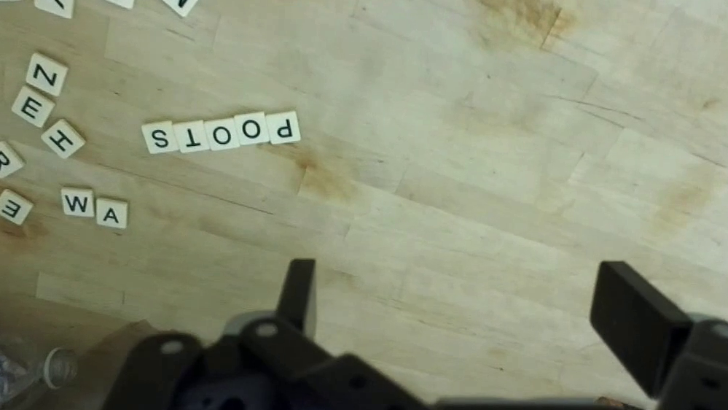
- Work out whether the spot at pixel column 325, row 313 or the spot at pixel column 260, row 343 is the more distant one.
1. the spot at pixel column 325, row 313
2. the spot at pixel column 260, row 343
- 1
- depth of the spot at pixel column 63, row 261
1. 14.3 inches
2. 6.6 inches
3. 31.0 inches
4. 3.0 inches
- 1
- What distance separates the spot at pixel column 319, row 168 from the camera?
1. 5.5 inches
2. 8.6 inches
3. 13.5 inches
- 3
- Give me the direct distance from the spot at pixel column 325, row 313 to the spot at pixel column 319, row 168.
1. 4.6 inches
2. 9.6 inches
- 1
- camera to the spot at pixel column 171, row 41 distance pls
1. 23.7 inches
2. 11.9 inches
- 2
